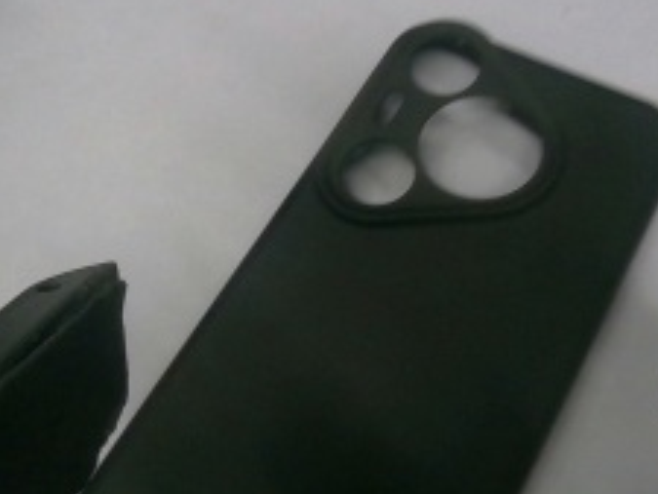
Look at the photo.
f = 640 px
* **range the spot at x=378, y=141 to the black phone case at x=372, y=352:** 5 centimeters
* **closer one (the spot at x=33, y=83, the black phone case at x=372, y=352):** the black phone case at x=372, y=352
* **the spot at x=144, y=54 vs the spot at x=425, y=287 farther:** the spot at x=144, y=54
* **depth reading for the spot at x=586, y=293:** 14 centimeters
